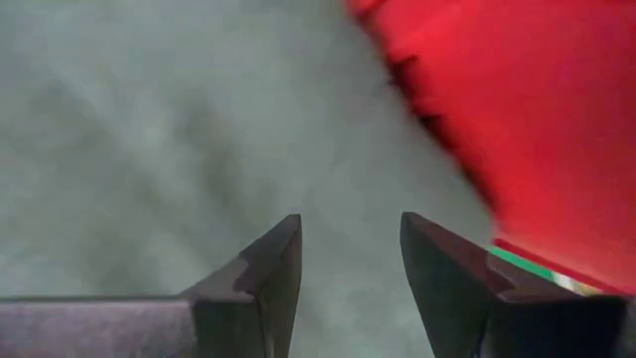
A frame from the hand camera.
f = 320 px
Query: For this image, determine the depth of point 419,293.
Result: 9.0 centimetres
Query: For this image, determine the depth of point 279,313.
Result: 7.4 centimetres
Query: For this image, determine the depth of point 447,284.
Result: 7.3 centimetres
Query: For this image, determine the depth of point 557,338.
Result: 4.4 centimetres
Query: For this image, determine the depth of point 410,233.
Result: 9.4 centimetres
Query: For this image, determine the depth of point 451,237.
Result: 8.4 centimetres
